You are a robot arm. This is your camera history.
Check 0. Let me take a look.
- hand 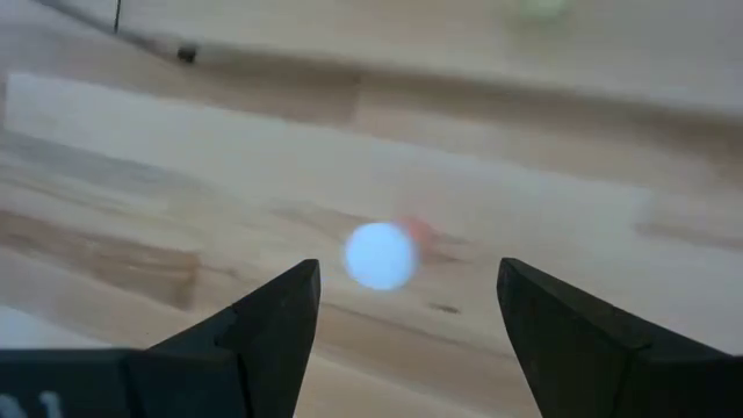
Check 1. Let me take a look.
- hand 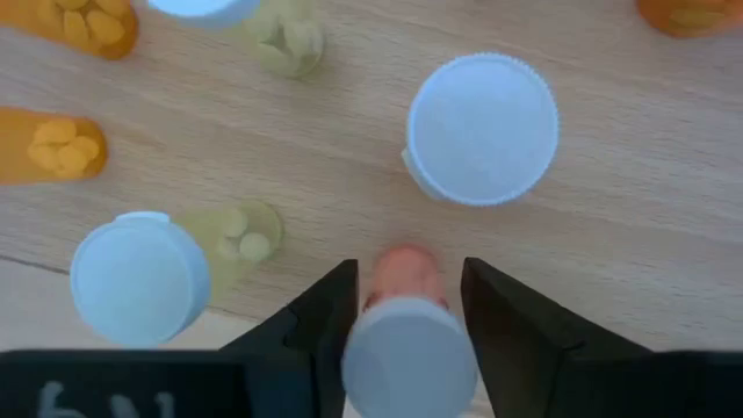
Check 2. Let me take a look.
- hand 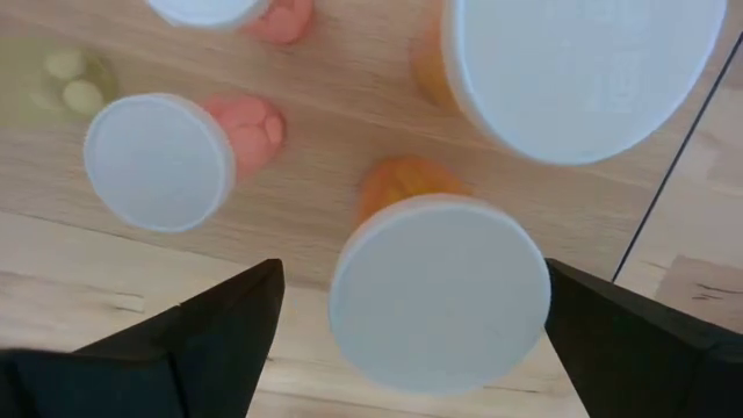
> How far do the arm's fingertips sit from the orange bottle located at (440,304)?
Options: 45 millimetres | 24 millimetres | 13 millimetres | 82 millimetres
24 millimetres
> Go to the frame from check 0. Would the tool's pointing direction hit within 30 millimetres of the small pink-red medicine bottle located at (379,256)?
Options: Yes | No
Yes
